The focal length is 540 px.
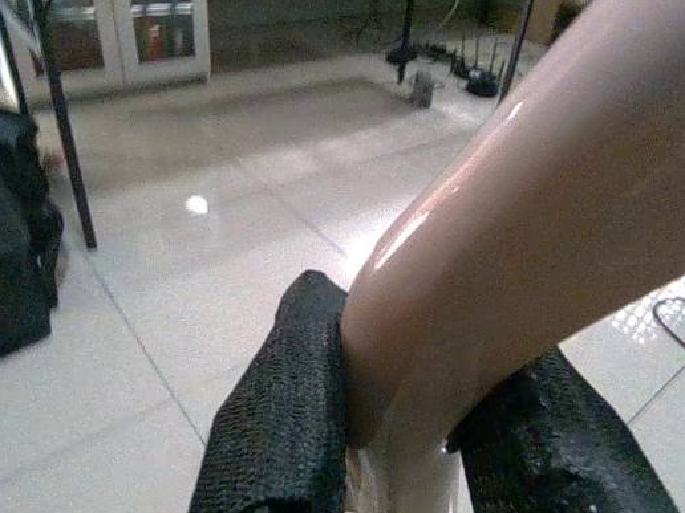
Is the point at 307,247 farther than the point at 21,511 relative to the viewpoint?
Yes

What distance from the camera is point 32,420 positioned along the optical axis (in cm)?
91.4

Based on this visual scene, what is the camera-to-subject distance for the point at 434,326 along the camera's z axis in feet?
0.203

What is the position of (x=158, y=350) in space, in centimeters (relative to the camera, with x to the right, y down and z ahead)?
(-35.4, 18.1, 104.8)

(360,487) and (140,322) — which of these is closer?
(360,487)

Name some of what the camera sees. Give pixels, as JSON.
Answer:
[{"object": "dustpan handle", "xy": [547, 196]}]

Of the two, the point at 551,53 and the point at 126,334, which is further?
the point at 126,334

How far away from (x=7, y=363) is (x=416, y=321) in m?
1.137

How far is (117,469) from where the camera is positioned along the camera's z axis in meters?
0.864

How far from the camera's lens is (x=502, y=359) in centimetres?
6.3

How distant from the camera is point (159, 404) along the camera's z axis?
0.957 metres

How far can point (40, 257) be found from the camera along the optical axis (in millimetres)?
1088

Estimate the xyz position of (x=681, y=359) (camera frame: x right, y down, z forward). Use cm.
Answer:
(72.4, 22.1, 114.2)

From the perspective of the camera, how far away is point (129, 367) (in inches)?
39.87

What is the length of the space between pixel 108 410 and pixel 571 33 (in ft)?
3.358

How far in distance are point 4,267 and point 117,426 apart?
331 mm

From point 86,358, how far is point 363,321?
3.554 ft

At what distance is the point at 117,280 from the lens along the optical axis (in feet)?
3.900
